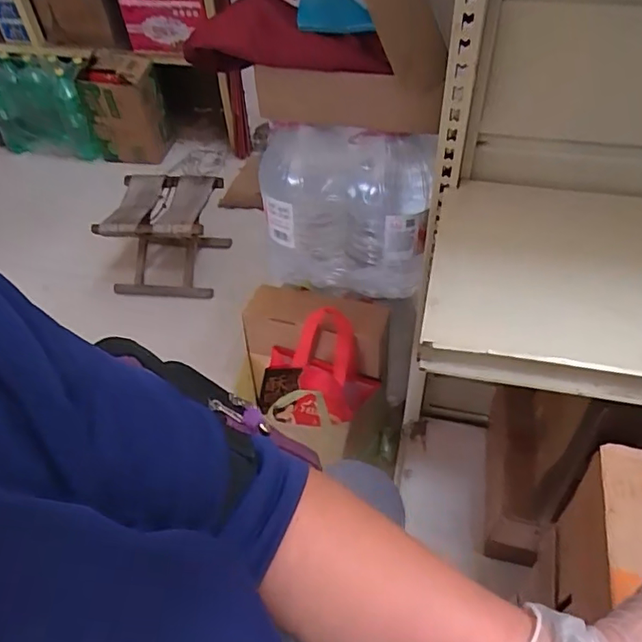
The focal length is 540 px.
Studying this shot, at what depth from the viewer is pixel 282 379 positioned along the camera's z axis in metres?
0.975

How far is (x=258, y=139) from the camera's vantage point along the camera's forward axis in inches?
79.09

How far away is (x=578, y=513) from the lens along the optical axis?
1.686 feet

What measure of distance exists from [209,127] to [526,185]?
1.675 meters

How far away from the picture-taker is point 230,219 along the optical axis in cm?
179.5

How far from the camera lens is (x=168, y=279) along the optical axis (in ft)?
5.416

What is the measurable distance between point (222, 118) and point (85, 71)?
19.69 inches

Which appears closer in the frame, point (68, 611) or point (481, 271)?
point (68, 611)

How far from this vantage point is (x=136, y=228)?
137.9cm

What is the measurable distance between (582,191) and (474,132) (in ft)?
0.522

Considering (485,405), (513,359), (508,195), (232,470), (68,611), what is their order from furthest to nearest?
(485,405) → (508,195) → (513,359) → (232,470) → (68,611)

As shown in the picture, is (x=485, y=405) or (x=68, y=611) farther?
(x=485, y=405)

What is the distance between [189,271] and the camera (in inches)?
65.12

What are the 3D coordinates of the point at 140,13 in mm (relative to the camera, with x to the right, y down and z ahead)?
(-569, -970, 1703)

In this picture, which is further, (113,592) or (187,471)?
(187,471)

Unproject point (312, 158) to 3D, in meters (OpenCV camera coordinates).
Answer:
(-0.016, -0.296, 0.978)

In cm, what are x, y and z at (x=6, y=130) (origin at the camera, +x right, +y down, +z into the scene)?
(-119.7, -72.4, 206.9)

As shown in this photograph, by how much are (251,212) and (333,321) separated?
98.6 cm

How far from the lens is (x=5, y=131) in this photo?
2072mm

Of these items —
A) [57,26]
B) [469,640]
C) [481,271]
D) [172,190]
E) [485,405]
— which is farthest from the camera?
[57,26]

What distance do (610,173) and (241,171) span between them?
1.486 meters

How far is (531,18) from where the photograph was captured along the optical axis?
0.582 m

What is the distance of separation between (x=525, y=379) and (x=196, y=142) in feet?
6.087
